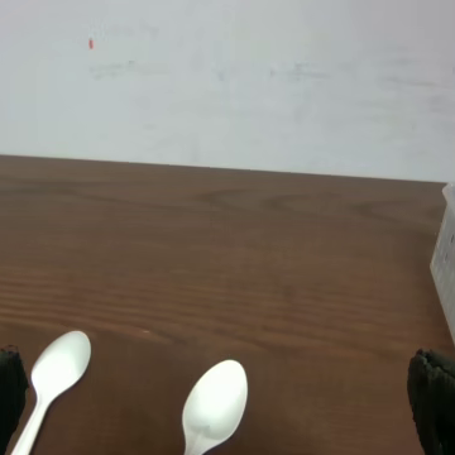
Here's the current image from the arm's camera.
Query: What move do the gripper fingers need, in their own frame, to reach the white plastic spoon at <216, 398>?
A) 3 mm to the right, 146 mm down and 121 mm forward
B) 3 mm to the right, 146 mm up and 121 mm forward
Result: A
